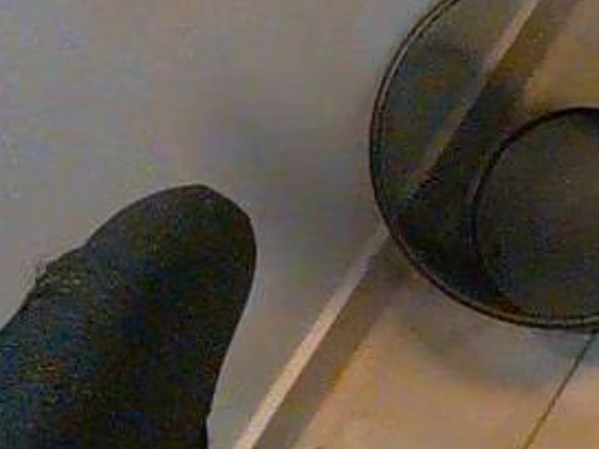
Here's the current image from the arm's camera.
what is distance of pixel x=324, y=265 to the camera
Approximately 29.1 in.
Does the camera see pixel x=153, y=302 at a greater distance than pixel x=12, y=170? (Y/N)
N
From where this photo was taken, how far away is pixel x=344, y=168?
Somewhere near 26.9 in.
